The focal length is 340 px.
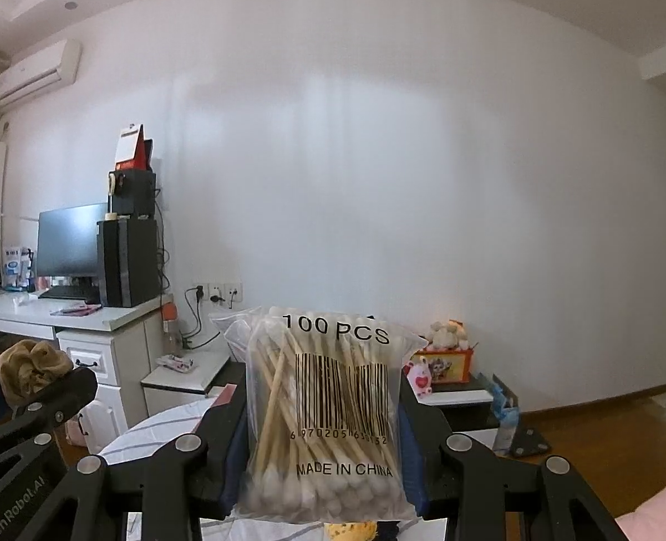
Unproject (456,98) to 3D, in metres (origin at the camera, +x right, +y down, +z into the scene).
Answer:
(0.691, -0.970, 1.656)

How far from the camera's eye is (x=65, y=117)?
1697 millimetres

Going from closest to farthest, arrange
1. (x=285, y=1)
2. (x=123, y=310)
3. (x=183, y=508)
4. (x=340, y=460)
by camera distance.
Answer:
(x=183, y=508) → (x=340, y=460) → (x=123, y=310) → (x=285, y=1)

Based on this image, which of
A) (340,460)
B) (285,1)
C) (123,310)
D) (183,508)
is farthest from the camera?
(285,1)

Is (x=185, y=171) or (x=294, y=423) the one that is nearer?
(x=294, y=423)

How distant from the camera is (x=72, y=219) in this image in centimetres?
161.1

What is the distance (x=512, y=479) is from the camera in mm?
62

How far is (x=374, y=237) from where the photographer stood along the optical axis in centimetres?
173.9

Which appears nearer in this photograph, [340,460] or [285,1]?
[340,460]

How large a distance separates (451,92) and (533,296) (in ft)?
4.128

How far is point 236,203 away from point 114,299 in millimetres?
798

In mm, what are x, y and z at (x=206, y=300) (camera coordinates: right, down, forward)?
(-687, 155, 1773)

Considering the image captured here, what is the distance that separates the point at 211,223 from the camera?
68.42 inches

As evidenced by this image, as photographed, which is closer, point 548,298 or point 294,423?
point 294,423

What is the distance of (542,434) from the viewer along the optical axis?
1670 mm

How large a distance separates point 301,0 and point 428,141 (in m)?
1.181

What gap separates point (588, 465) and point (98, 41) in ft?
13.867

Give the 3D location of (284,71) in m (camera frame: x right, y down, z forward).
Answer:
(-0.258, -1.105, 1.655)

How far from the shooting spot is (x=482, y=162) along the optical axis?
169.2 centimetres

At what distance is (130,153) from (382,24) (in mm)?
1560

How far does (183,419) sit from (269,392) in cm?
62.7

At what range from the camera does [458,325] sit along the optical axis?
66.71 inches

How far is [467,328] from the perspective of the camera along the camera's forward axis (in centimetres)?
178.5
